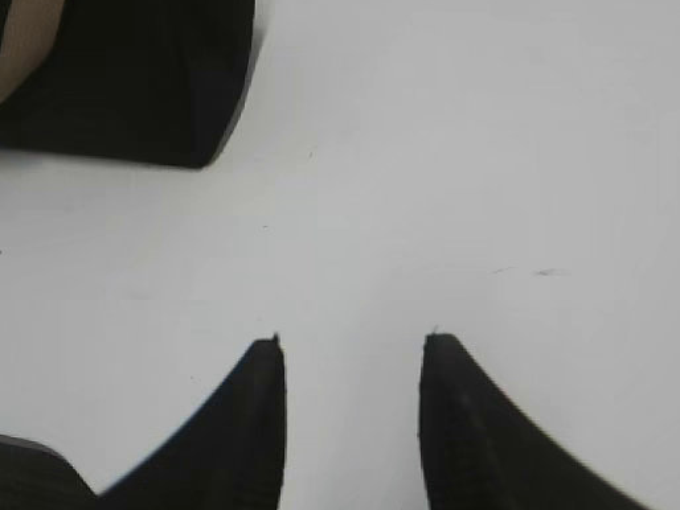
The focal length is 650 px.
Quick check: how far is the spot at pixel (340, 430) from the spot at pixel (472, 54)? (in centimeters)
30.5 cm.

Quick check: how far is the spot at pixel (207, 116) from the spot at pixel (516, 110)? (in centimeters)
21.6 cm.

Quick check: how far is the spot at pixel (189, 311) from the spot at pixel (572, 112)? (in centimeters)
29.8 cm.

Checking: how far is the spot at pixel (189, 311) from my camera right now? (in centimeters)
36.4 cm.

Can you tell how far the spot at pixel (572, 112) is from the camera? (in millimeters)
460 mm.

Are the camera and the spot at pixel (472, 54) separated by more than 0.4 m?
Yes.

